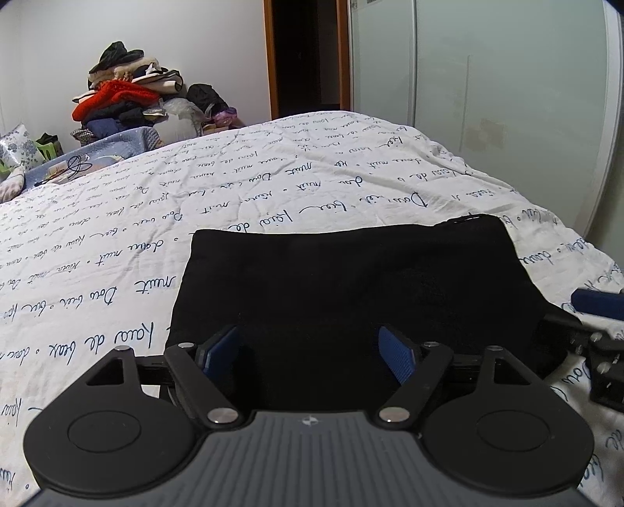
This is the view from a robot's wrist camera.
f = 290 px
which is nearer, the surface at (x=328, y=36) or the surface at (x=117, y=330)
The surface at (x=117, y=330).

How far away from the viewer does the surface at (x=181, y=259) sit?
Approximately 27.5 centimeters.

I need to know which of the surface at (x=158, y=181) and the surface at (x=140, y=347) is farther from the camera.
The surface at (x=158, y=181).

From this vantage point, how far off is the surface at (x=507, y=379)?
Approximately 6.9 centimeters.

How far does the surface at (x=109, y=176) lie from the point of view of this shot?
Approximately 55.1 centimeters.

